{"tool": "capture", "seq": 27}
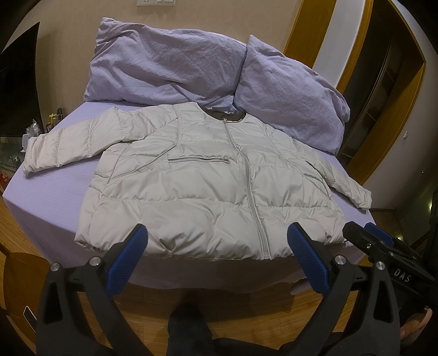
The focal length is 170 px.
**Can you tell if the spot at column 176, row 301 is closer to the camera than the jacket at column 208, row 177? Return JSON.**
{"estimate": false}

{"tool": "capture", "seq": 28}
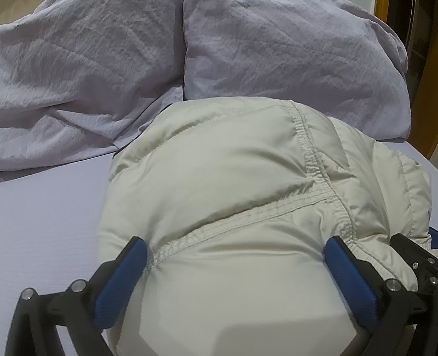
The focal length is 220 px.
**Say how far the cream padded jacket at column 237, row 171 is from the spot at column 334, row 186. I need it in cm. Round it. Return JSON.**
{"estimate_cm": 6}

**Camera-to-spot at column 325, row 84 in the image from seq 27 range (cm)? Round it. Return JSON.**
{"estimate_cm": 57}

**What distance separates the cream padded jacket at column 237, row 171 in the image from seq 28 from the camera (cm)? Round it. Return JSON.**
{"estimate_cm": 12}

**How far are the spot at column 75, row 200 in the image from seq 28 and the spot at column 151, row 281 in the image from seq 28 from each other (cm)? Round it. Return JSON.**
{"estimate_cm": 18}

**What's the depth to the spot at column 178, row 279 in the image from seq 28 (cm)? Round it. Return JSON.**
{"estimate_cm": 10}

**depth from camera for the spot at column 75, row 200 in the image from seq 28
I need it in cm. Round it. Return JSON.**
{"estimate_cm": 22}

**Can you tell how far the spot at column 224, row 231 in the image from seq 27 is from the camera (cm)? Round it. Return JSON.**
{"estimate_cm": 22}

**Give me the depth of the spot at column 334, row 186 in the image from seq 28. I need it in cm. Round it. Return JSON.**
{"estimate_cm": 12}

